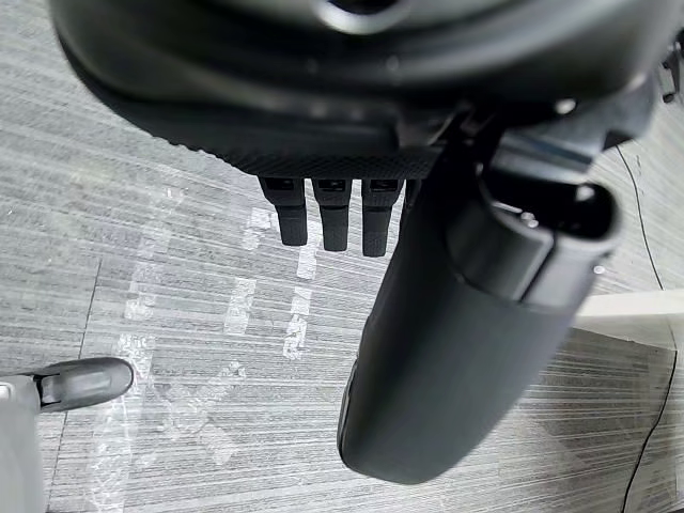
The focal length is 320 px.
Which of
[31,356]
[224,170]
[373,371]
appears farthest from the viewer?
[224,170]

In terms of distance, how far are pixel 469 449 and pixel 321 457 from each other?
2.210ft

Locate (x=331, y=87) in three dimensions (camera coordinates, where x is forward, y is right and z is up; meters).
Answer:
(0.043, -0.003, 0.025)

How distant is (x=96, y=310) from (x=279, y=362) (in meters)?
0.31

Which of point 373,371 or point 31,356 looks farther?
point 31,356

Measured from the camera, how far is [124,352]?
1.672ft

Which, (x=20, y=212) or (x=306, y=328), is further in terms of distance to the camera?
(x=306, y=328)

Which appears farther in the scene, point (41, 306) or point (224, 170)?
point (224, 170)

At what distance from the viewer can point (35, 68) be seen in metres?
0.47

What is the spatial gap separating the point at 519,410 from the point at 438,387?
105.0cm

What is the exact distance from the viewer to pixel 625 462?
3.732 ft

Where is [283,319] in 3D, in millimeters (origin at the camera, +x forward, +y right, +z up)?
(642, -148, -96)

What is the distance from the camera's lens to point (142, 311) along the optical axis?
52.6 centimetres

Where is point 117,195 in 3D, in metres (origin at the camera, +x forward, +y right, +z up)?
(0.511, -0.385, 0.121)

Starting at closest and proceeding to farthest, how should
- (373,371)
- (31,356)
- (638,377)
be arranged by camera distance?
(373,371) → (31,356) → (638,377)

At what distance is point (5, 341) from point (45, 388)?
9.6 cm

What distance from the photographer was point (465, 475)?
0.81 metres

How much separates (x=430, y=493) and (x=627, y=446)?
36.01 inches

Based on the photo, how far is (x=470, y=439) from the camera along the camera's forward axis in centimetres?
7.1

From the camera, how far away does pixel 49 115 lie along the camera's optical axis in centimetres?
47.4

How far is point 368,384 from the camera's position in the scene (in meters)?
0.07

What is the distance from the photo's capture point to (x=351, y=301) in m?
0.72

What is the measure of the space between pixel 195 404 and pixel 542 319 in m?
0.63
